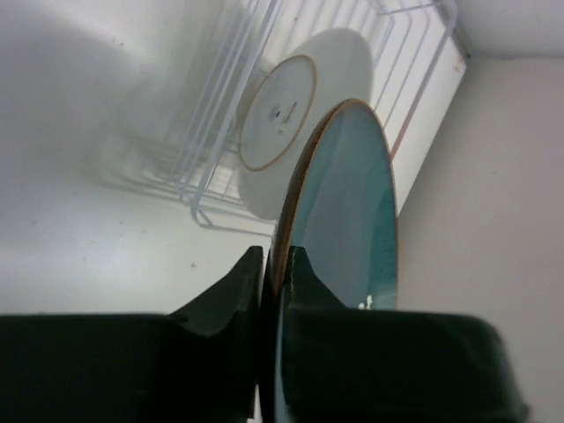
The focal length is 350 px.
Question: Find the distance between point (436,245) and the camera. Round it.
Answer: 87 cm

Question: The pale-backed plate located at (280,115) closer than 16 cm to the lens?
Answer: No

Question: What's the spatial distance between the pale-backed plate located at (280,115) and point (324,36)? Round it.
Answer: 9 cm

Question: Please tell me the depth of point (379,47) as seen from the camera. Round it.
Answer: 59 cm

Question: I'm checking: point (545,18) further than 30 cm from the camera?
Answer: Yes

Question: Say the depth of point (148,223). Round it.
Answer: 43 cm

